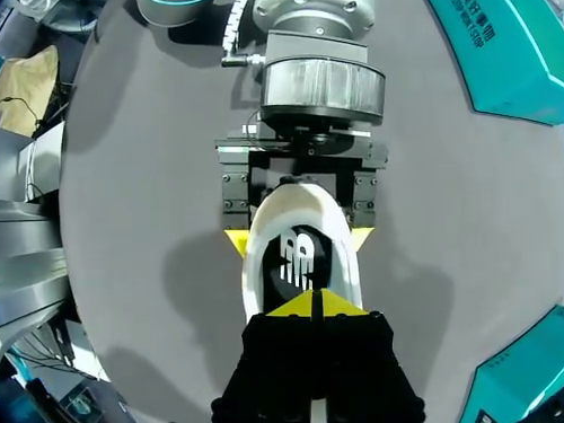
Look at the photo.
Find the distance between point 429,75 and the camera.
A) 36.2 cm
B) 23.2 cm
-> B) 23.2 cm
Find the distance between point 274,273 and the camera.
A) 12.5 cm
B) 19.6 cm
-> B) 19.6 cm
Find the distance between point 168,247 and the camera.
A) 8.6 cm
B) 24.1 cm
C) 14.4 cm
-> B) 24.1 cm
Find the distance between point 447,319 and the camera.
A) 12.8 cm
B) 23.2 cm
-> B) 23.2 cm
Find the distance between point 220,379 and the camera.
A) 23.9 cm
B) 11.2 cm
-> A) 23.9 cm
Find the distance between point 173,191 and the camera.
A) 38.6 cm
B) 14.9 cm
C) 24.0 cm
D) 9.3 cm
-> C) 24.0 cm
